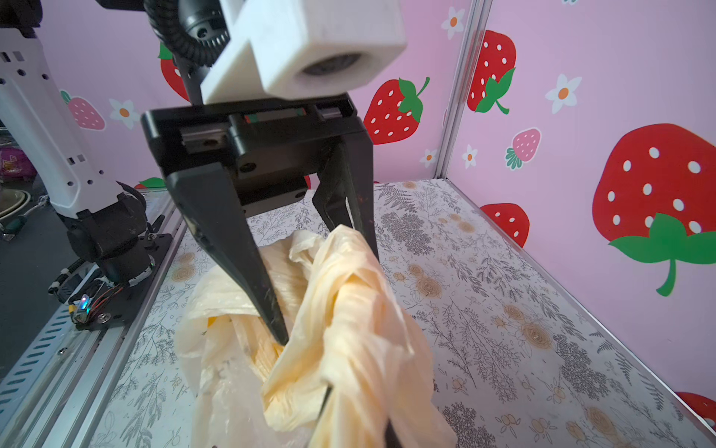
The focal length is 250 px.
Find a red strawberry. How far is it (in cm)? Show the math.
Pixel: (391, 120)
Edges: (370, 103), (421, 115)
Span in the image = √((421 − 370)² + (115 − 103)²) = 52 px
Actual span ≈ 16.0 cm
Distance = focal length × actual span ÷ span in the image = 250 × 16.0 ÷ 52 = 76.9 cm
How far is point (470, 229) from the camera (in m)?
0.60
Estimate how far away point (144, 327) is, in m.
0.38
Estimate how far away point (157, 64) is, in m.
0.55
